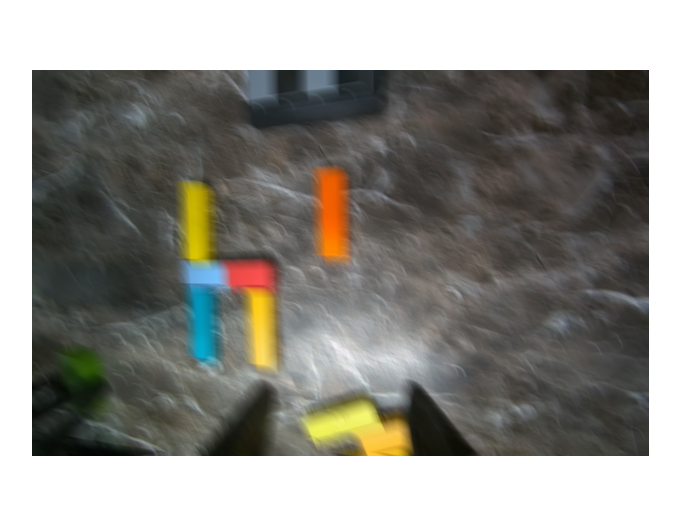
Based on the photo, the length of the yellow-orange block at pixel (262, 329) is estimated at 3.6 in.
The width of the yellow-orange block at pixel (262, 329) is 1.3 in.
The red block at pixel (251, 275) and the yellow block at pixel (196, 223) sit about 3.7 in from each other.
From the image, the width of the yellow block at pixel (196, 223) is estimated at 1.3 in.
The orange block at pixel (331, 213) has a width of 1.2 in.
